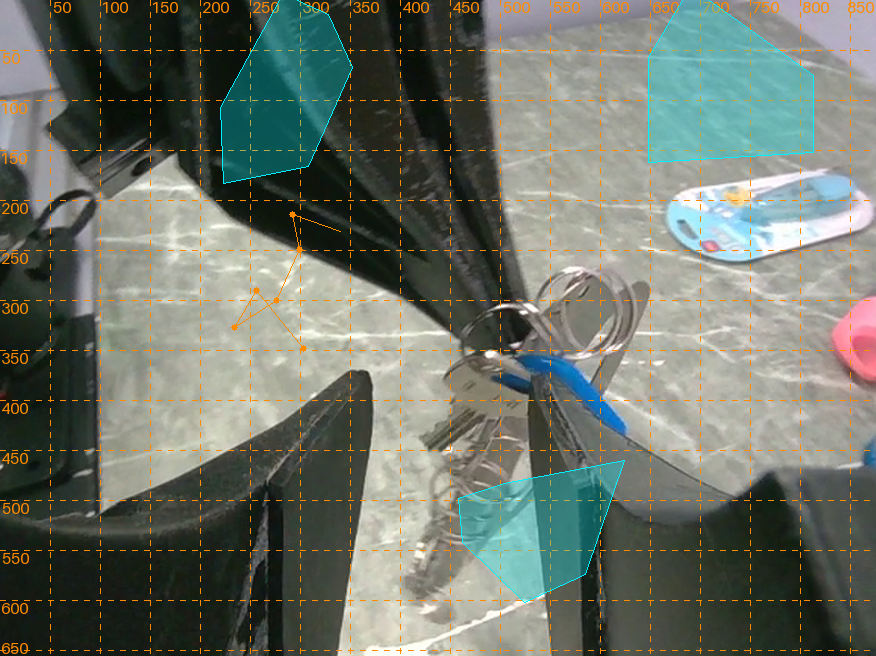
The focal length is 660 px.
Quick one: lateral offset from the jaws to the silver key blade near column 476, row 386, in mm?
6 mm right
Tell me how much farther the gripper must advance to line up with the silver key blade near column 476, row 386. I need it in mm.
about 7 mm
